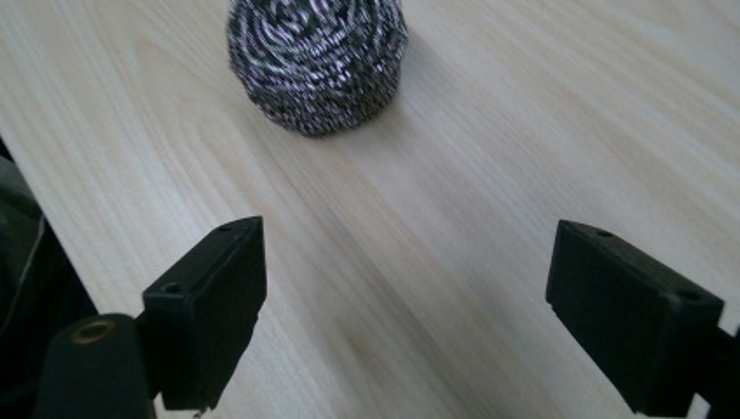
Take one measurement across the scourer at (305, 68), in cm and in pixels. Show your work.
True size: about 5.4 cm
Opposite edges: (232, 68), (398, 68)
Size in the image = 398 - 232 = 166 px
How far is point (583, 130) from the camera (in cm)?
13.7
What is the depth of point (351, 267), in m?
0.134
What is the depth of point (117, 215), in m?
0.147
